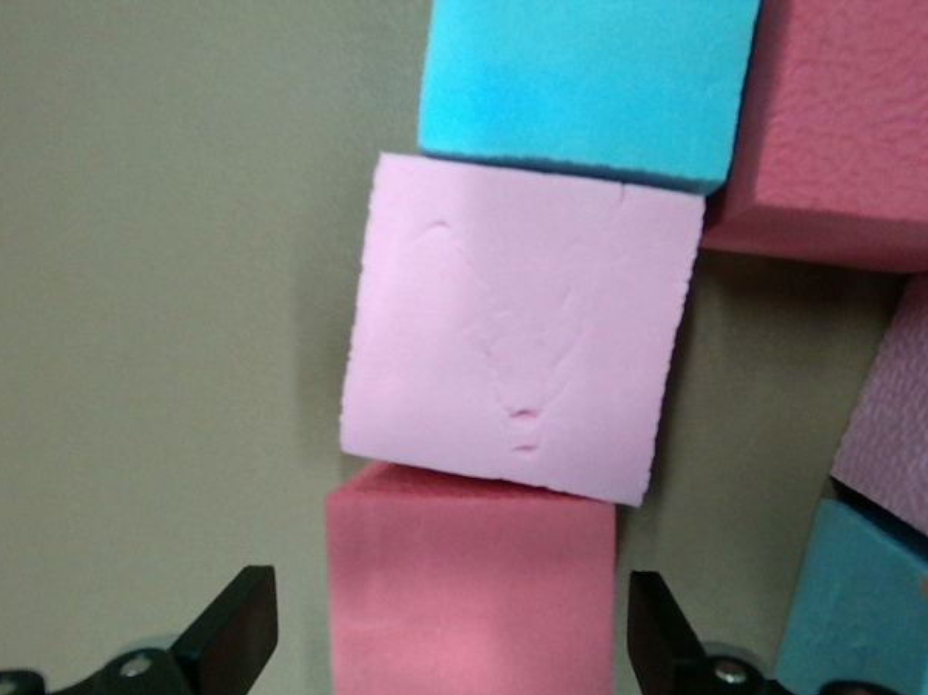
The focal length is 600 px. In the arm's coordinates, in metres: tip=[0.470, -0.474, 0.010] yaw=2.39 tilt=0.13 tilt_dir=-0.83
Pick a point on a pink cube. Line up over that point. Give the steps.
Pink cube: pixel (518, 324)
Spot straight below the gripper: (454, 602)
Offset right in the picture ≈ 0.022 m
Offset up in the picture ≈ 0.076 m
Picture right, in the arm's axes = (cos(yaw), sin(yaw)) = (cos(2.39), sin(2.39)) = (-0.731, 0.683)
Picture up, in the arm's axes = (-sin(yaw), cos(yaw)) = (-0.683, -0.731)
Move = offset right * picture right + offset up * picture up = 0.022 * (-0.731, 0.683) + 0.076 * (-0.683, -0.731) = (-0.068, -0.041) m
Target = tip + move = (0.470, -0.474) + (-0.068, -0.041) = (0.402, -0.515) m
Length of the move = sqrt((-0.068)^2 + (-0.041)^2) = 0.079 m
Lined up before the move (within 0.02 m)? 0.079 >= 0.02, so no
